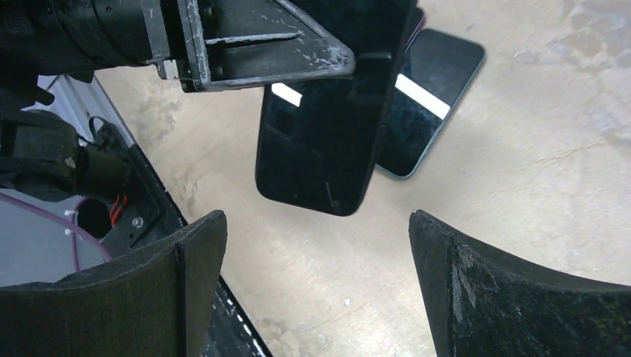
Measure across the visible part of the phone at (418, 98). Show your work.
Real size ≈ 14.4 cm
Edges: (378, 164), (457, 37)
Size in pixels = √((457 - 378)² + (164 - 37)²) = 150 px
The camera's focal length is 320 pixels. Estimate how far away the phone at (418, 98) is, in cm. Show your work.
Depth = focal length · real size / size in pixels = 320 · 14.4 / 150 = 30.7 cm
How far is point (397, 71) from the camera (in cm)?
18.2
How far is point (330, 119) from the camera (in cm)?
19.3
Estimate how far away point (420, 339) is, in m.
0.273
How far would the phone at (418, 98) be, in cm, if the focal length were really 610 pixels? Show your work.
Depth = focal length · real size / size in pixels = 610 · 14.4 / 150 = 58.6 cm
